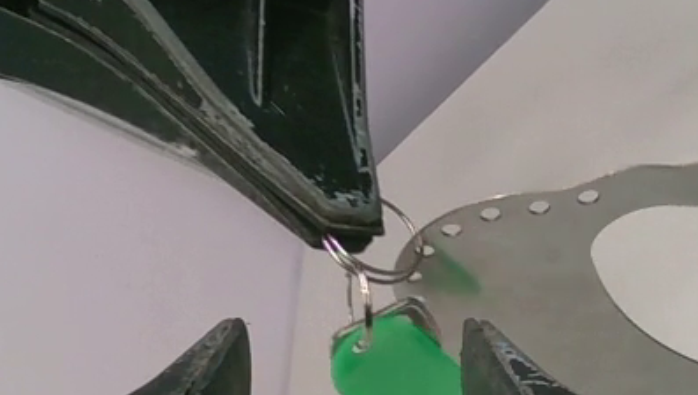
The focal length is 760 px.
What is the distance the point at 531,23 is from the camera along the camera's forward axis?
81.6 centimetres

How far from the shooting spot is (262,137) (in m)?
0.16

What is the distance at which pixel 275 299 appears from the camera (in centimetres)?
103.9

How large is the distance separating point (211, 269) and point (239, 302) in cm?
5.8

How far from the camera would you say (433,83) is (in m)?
0.97

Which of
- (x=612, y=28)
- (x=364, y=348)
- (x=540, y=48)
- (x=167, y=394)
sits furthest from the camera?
(x=540, y=48)

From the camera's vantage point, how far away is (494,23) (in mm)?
902

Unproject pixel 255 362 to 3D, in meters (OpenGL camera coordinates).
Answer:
(-0.120, -0.213, -0.963)

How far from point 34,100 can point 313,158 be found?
3.034 feet

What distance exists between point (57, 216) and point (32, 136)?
0.12 metres

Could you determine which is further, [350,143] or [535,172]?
[535,172]

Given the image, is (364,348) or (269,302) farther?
(269,302)

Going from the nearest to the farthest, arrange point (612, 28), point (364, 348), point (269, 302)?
point (364, 348)
point (612, 28)
point (269, 302)

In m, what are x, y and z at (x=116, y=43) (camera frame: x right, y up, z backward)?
(-0.052, 0.034, -0.171)

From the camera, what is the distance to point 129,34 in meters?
0.17

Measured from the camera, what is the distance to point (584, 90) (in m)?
0.69

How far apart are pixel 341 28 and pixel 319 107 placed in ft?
0.09

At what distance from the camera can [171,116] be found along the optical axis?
0.17 meters

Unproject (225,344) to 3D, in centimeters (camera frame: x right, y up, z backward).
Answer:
(-2.1, -2.5, -12.6)

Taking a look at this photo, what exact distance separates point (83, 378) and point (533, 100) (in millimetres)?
563

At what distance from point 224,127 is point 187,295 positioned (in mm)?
830

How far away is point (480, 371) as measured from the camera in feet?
0.39

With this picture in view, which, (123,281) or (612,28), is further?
(123,281)
